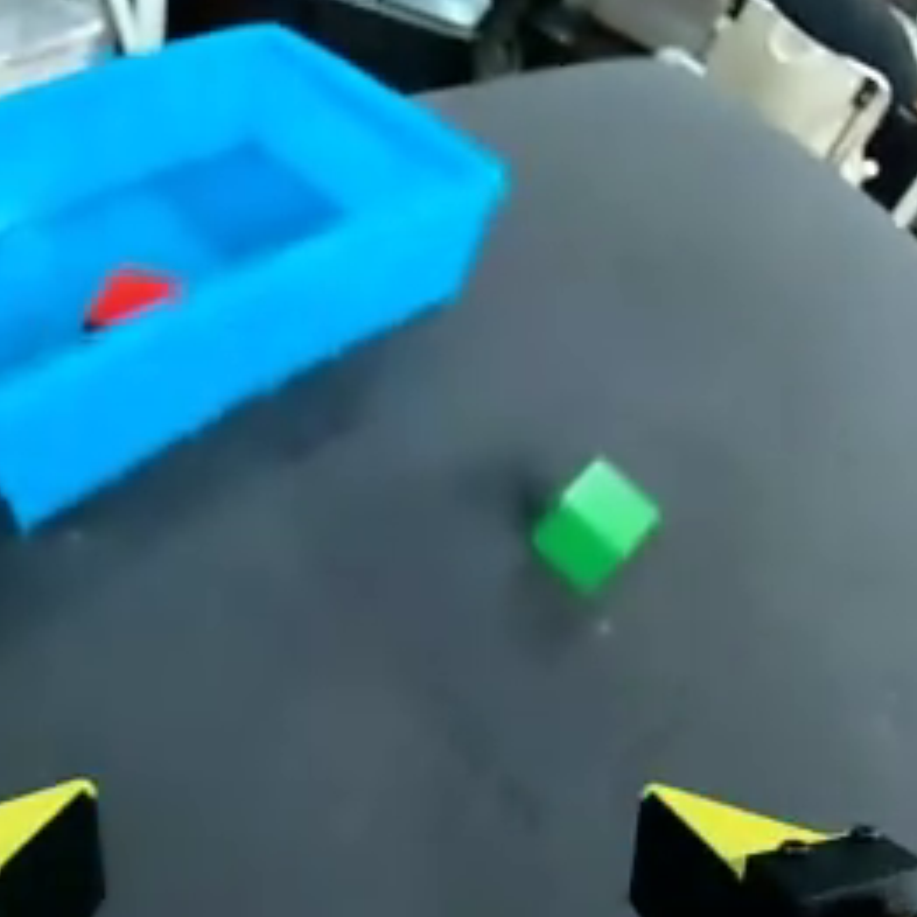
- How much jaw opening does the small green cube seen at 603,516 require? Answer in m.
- Best guess: 0.041 m.
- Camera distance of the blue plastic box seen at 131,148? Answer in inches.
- About 12.4 in from the camera.
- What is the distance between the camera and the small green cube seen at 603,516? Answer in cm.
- Depth: 24.8 cm.
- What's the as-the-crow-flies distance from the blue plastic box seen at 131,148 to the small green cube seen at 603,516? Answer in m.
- Straight line: 0.276 m.
